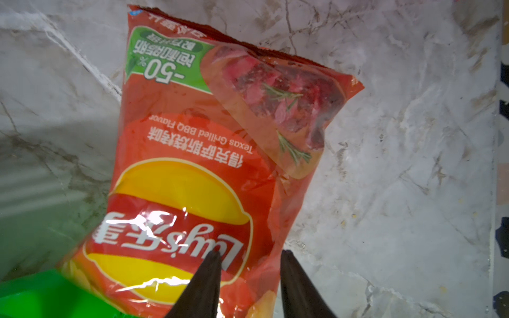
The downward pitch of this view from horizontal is 81 deg.
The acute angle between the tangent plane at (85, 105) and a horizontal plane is 0 deg.
